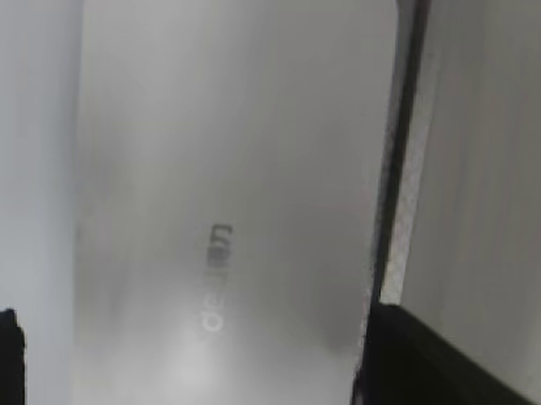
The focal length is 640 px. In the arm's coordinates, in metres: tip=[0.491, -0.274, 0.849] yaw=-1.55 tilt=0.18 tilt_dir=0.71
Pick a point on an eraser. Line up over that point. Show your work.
Eraser: pixel (235, 227)
Where the gripper would land: (199, 310)
Error right in the picture: about 0.007 m
Error up in the picture: about 0.019 m
Picture right, in the arm's axes = (cos(yaw), sin(yaw)) = (cos(-1.55), sin(-1.55)) = (0.021, -1.000)
Picture up, in the arm's axes = (-sin(yaw), cos(yaw)) = (1.000, 0.021)
Move = error right * picture right + error up * picture up = 0.007 * (0.021, -1.000) + 0.019 * (1.000, 0.021) = (0.019, -0.007) m
New position = tip + move = (0.491, -0.274) + (0.019, -0.007) = (0.510, -0.281) m
Distance to move = sqrt(0.019^2 + (-0.007)^2) = 0.02025 m
Lined up before the move (within 0.02 m)? 0.02025 >= 0.02, so no
